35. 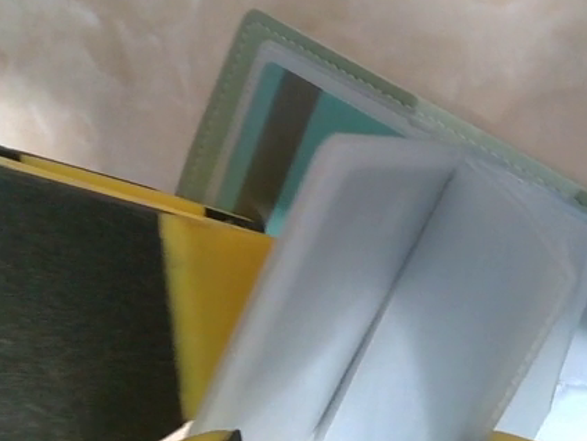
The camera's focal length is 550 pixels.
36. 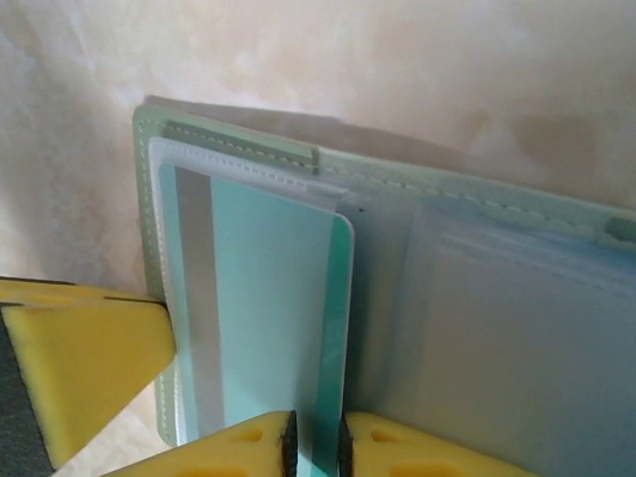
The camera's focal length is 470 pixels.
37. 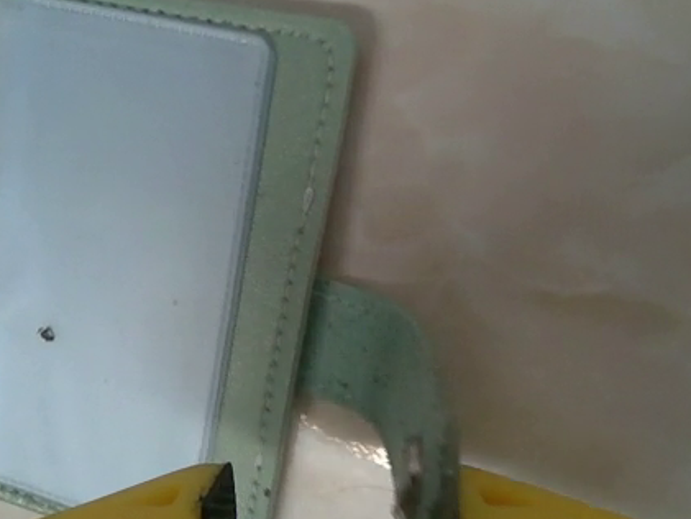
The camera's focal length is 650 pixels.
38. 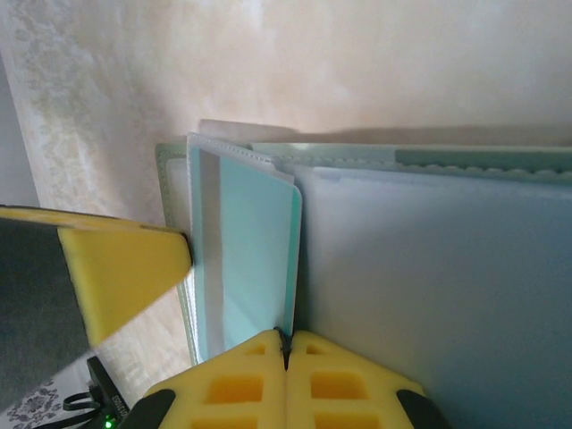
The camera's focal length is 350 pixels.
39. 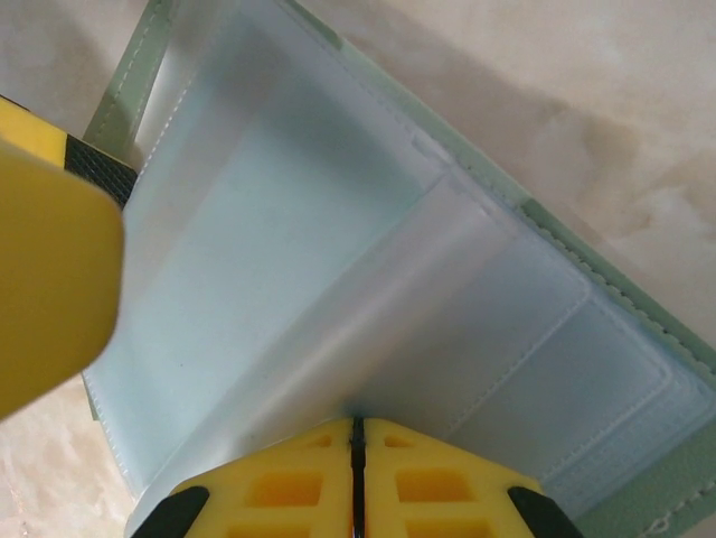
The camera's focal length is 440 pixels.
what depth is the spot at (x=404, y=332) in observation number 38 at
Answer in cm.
approx. 7.1 cm
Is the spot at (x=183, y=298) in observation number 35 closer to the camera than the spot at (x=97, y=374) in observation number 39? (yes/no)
yes
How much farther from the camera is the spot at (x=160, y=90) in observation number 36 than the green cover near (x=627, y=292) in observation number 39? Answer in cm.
3.2 cm
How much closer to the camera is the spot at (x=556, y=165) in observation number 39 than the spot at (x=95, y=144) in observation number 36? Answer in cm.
5.4 cm
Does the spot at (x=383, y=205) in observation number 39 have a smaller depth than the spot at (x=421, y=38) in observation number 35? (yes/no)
yes
